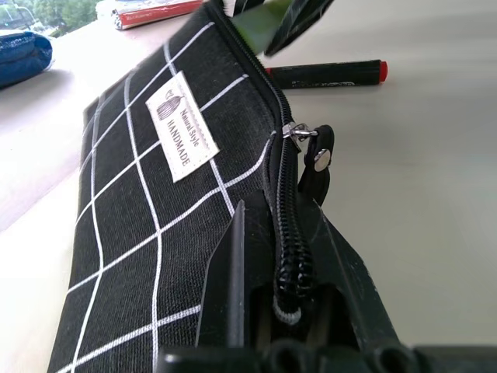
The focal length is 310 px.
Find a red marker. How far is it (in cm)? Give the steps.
Position in the image: (326, 74)
Opposite edges: (326, 64), (328, 87)
Size in the image = √((328 − 326)² + (87 − 64)²) = 23 px
True size ≈ 1.8 cm
Depth = focal length × true size / size in the image = 310 × 1.8 / 23 = 24.3 cm
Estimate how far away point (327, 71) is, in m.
0.241
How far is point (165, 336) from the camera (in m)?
0.101
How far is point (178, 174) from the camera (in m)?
0.139
